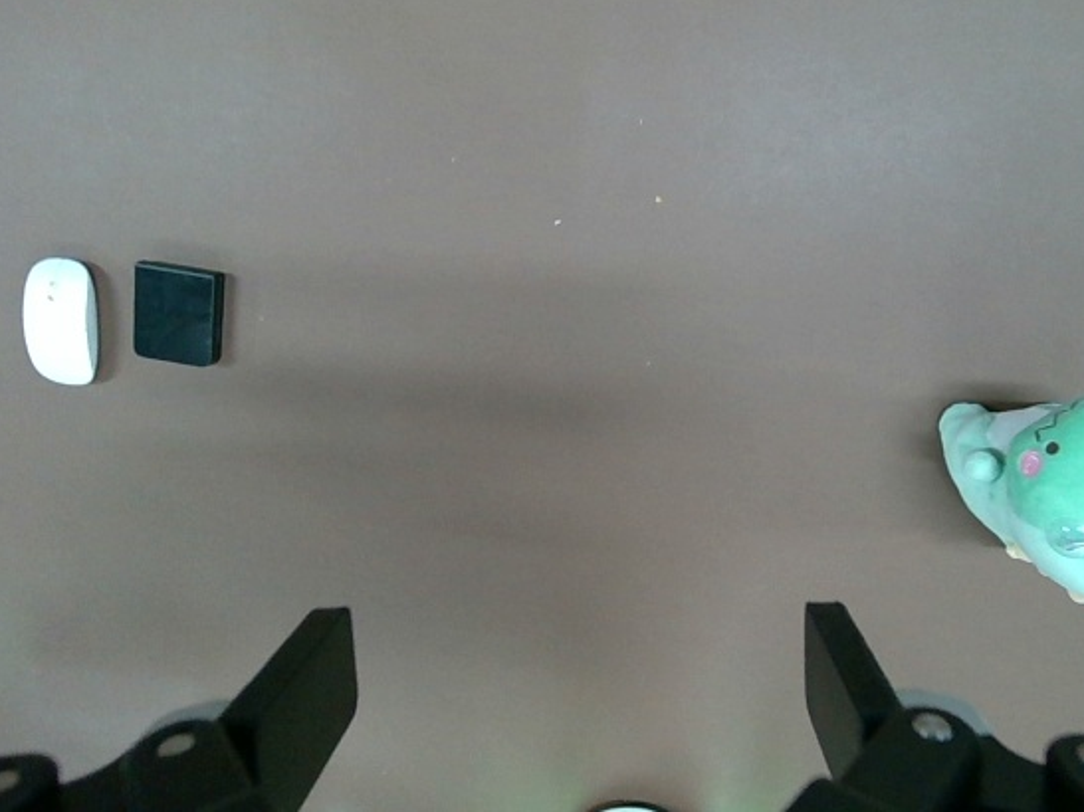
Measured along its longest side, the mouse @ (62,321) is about 11cm.
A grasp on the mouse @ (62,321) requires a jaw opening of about 7cm.
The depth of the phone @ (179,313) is 65cm.
